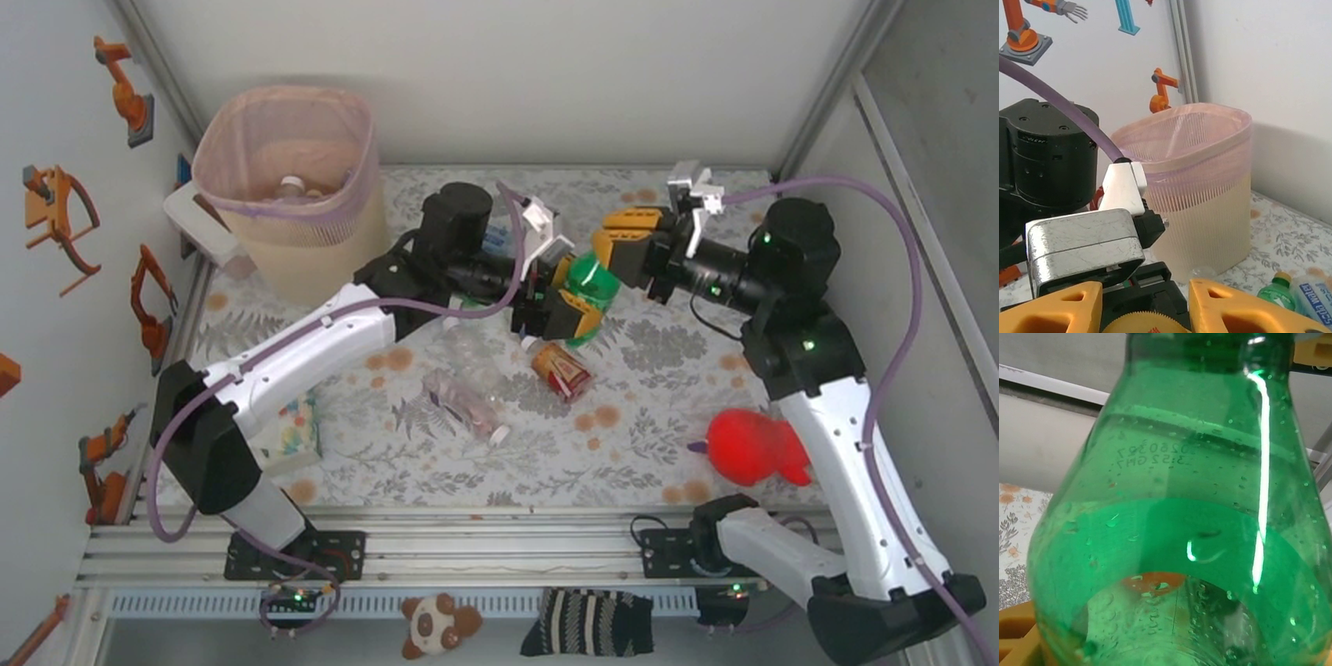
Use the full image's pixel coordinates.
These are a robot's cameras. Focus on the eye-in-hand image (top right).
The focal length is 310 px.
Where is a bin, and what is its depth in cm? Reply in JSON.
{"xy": [1206, 199], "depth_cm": 53.7}
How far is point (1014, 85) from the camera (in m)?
0.702
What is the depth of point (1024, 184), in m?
0.200
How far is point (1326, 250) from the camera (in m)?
0.631
